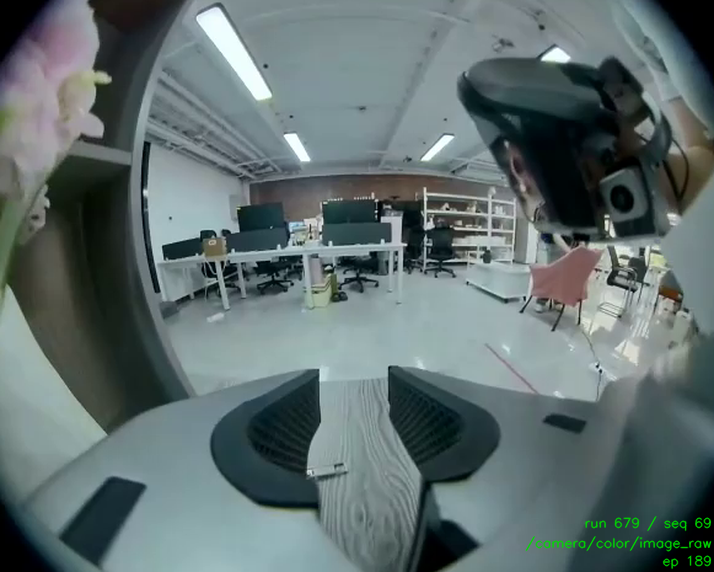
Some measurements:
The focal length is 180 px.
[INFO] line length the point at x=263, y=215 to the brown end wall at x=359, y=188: 282 cm
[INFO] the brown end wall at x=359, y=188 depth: 407 cm
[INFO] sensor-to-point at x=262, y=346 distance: 147 cm
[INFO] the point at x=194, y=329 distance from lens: 167 cm
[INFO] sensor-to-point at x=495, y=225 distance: 441 cm
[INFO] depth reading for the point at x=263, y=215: 196 cm
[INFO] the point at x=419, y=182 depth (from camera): 410 cm
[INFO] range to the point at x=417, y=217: 421 cm
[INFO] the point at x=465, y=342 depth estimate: 141 cm
